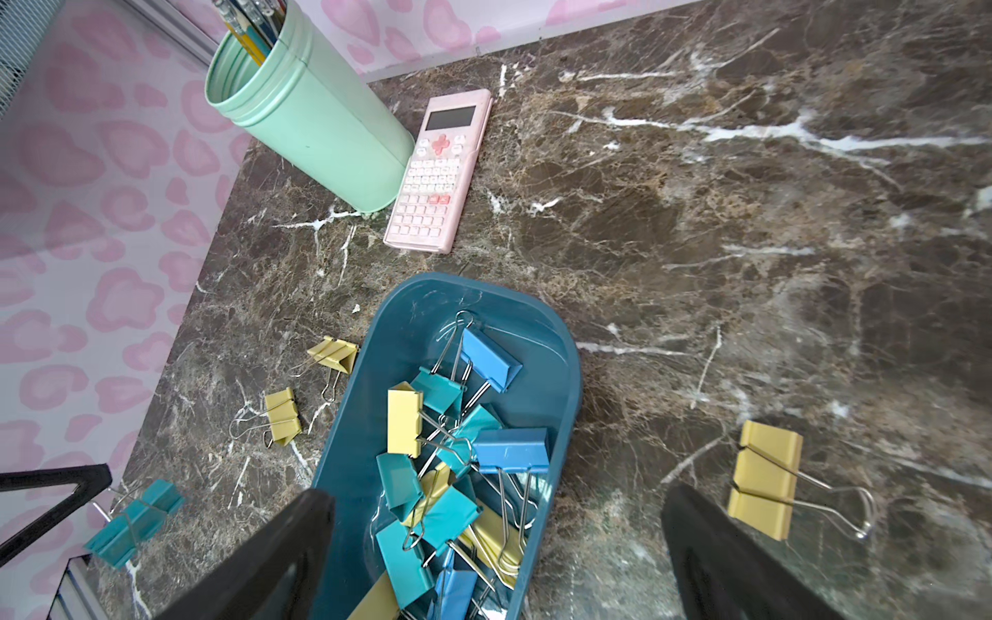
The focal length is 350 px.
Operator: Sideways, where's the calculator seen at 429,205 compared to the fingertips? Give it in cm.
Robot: 6.5 cm left
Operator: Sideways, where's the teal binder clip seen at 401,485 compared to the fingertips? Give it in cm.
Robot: 7.0 cm left
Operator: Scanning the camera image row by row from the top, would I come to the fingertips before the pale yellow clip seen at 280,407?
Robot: no
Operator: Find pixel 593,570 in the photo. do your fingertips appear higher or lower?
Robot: higher
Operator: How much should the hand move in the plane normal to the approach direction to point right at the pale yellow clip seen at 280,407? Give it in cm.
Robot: 22.6 cm left; 16.2 cm down
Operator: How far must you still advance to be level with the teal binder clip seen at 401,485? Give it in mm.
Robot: 118 mm
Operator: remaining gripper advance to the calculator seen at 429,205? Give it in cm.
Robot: 28.8 cm
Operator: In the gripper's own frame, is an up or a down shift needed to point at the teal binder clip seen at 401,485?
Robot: down
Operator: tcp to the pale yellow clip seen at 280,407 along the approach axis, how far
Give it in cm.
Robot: 22.3 cm
